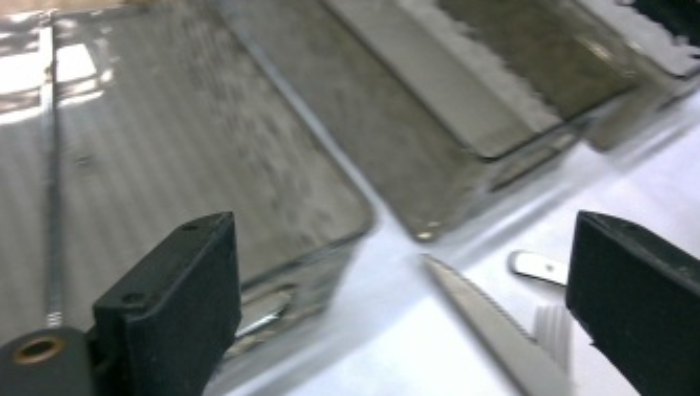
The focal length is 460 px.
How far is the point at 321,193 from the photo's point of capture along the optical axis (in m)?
0.197

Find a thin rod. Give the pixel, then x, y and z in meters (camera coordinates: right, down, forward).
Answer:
(53, 164), at (-0.150, -0.017, 0.236)

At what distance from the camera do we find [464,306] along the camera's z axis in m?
0.231

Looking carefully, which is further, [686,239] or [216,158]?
[686,239]

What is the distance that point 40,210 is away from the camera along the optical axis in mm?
221

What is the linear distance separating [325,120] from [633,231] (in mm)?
219

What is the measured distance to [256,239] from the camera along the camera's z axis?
23.5 centimetres

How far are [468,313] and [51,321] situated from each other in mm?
189

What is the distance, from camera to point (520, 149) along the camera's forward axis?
0.689 ft

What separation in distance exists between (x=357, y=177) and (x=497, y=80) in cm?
15.4

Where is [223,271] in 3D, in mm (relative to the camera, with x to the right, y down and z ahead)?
(-25, 14, 90)

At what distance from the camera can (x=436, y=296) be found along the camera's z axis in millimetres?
241

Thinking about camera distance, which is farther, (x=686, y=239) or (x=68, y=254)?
(x=686, y=239)

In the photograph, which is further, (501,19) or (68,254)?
(501,19)

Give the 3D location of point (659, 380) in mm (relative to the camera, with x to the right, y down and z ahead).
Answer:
(51, 30, 72)

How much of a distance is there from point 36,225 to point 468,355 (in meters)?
0.216

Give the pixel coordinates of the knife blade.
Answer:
(512, 340)

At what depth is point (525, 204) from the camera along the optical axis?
0.295m

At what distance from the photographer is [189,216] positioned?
23.5cm
